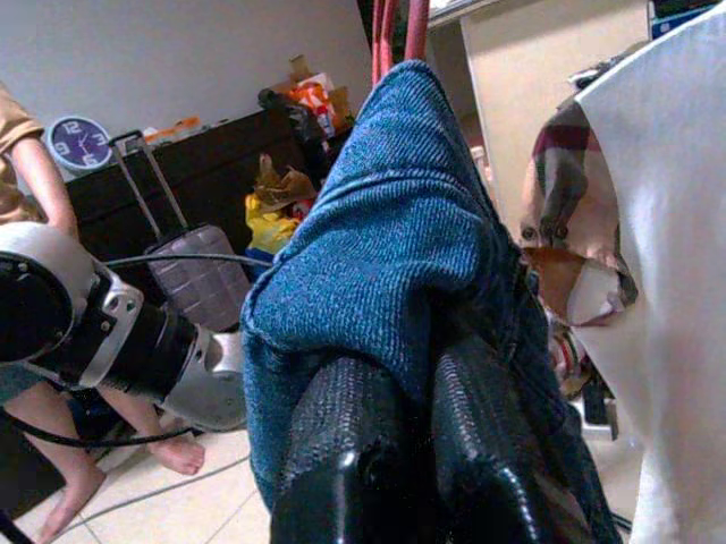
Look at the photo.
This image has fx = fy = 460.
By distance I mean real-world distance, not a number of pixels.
<question>Distance between point (582,270) and point (676,71) please</question>
<answer>17.1 centimeters</answer>
<question>depth of point (309,314)</question>
<answer>7.5 centimeters</answer>
<question>what is distance of point (49,217) to the camera</question>
<answer>113.8 centimeters</answer>
<question>How far into the scene is point (582,270), counting from the camera?</question>
<answer>42.0 centimeters</answer>
